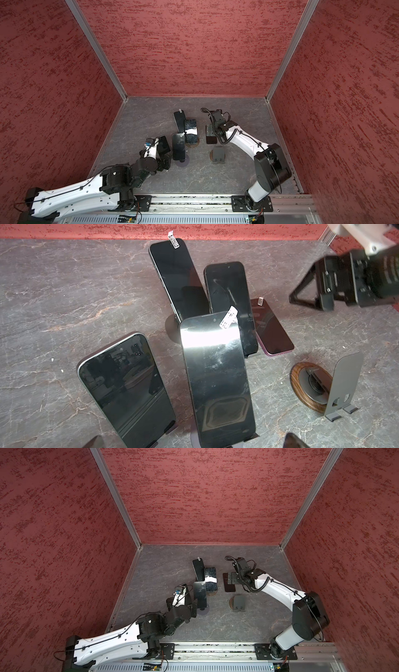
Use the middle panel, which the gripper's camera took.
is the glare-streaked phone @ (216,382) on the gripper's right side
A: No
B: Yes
B
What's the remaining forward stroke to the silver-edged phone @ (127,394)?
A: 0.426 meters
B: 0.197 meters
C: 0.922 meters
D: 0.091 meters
D
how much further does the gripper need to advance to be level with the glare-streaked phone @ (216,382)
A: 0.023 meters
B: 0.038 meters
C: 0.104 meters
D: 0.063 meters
C
